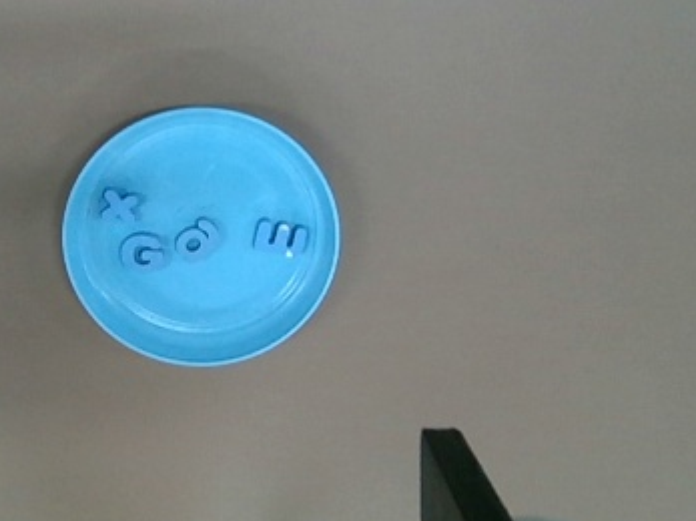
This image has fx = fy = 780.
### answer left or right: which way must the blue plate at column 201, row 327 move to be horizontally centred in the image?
right

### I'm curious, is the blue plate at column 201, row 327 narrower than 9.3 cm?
no

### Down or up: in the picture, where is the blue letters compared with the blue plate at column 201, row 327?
up

